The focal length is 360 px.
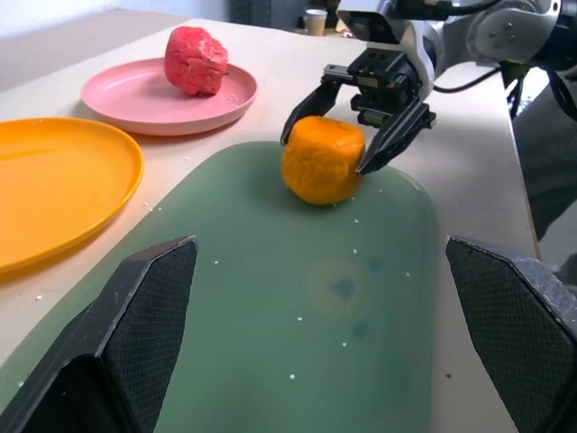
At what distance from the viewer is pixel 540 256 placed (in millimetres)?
261

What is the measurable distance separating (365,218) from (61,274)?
0.213m

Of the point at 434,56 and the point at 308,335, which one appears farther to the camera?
the point at 434,56

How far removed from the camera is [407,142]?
263mm

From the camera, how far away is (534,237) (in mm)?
274

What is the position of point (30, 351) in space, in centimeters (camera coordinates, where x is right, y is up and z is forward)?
(-13.6, -7.0, 18.4)

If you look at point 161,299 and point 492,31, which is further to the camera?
point 492,31

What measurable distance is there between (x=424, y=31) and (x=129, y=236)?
0.267 m

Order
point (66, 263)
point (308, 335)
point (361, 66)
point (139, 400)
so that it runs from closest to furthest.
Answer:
point (139, 400) < point (308, 335) < point (66, 263) < point (361, 66)

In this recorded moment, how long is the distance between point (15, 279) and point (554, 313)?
27.4 cm

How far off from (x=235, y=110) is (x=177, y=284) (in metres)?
0.312

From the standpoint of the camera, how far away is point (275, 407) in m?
0.167

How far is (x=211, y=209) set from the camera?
0.907ft

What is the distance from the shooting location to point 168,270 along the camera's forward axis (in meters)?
0.081

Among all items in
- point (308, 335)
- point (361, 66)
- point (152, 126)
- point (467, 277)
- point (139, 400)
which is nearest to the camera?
point (139, 400)

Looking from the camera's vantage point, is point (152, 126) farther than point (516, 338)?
Yes

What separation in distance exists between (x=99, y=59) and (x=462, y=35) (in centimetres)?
49.7

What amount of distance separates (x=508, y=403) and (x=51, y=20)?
33.41 inches

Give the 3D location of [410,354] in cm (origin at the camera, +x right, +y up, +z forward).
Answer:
(6.5, -7.3, 19.0)

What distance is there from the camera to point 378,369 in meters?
0.183

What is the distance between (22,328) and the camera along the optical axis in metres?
0.196

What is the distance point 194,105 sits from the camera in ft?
1.348

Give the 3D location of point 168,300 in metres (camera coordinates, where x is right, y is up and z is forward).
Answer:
(-0.027, -0.018, 0.079)
